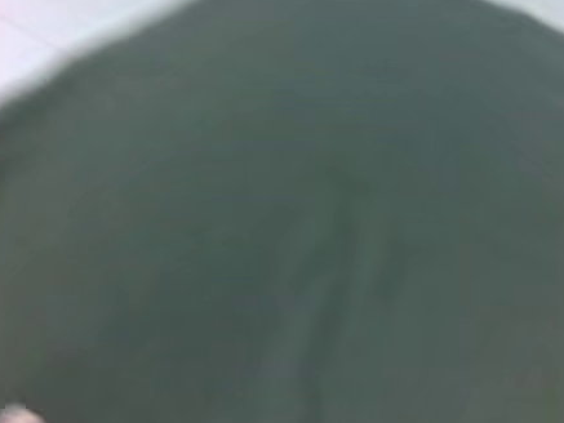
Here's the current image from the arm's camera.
How far off is the spot at pixel (222, 173) from whoever took this picture?

approximately 48.0 cm

Of the spot at pixel (352, 373) and the spot at pixel (479, 66), is the latter farther from the camera?

yep

Which one is more in the foreground, the spot at pixel (142, 289) or the spot at pixel (296, 194)?

the spot at pixel (142, 289)

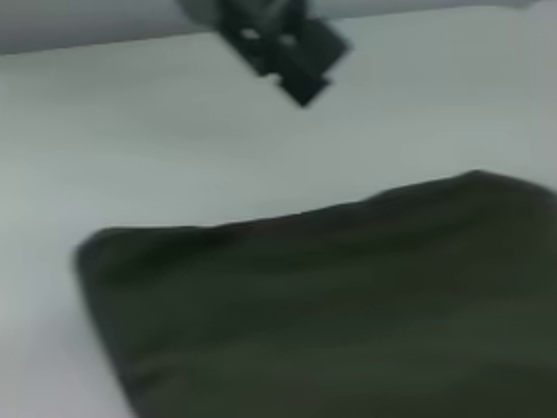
How far off is the spot at pixel (182, 138) from whoever took this picture?

approximately 71.7 cm

Of the spot at pixel (75, 380) and the spot at pixel (47, 55), is the latter farther from the camera?

yep

Which one is more in the foreground, the spot at pixel (164, 338) or the spot at pixel (511, 19)?

the spot at pixel (164, 338)

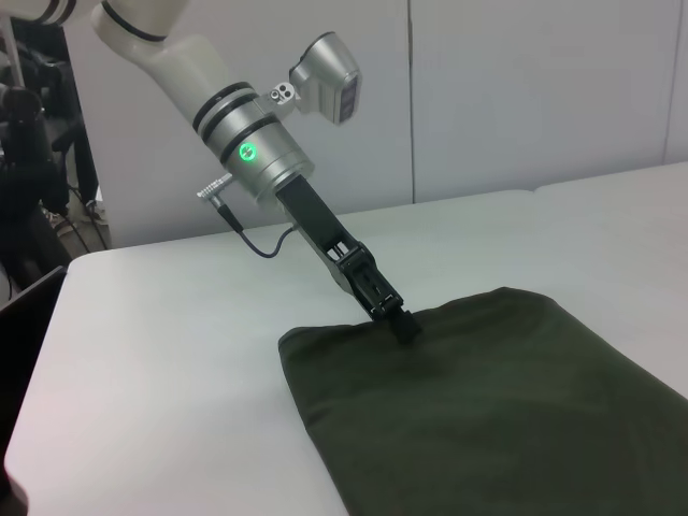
How far off is the spot at pixel (399, 218) from whoever took this picture?

approximately 83.4 cm

Of the spot at pixel (364, 167) and the spot at pixel (24, 119), is the latter farther from the camera?

yep

Which one is more in the foreground, the spot at pixel (448, 411) or the spot at pixel (546, 108)?

the spot at pixel (448, 411)

